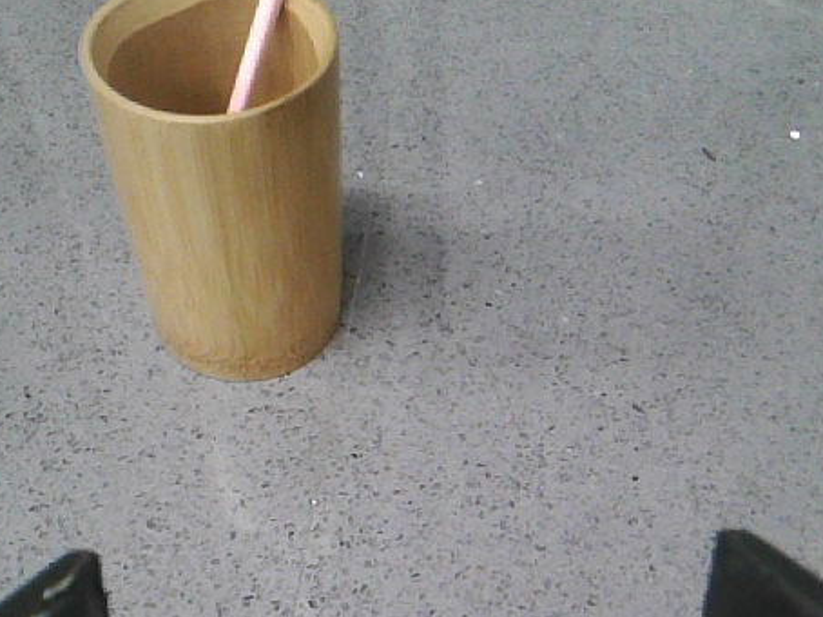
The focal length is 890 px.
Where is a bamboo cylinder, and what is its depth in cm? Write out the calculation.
Pixel: (229, 198)
Edge pixels: (113, 177), (340, 172)
Size in pixels = √((340 − 113)² + (177 − 172)²) = 227 px
Real size ≈ 7.4 cm
Depth = focal length × real size / size in pixels = 890 × 7.4 / 227 = 29.0 cm
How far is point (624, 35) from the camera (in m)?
0.529
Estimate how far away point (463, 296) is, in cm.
39.6
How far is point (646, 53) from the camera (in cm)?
51.8
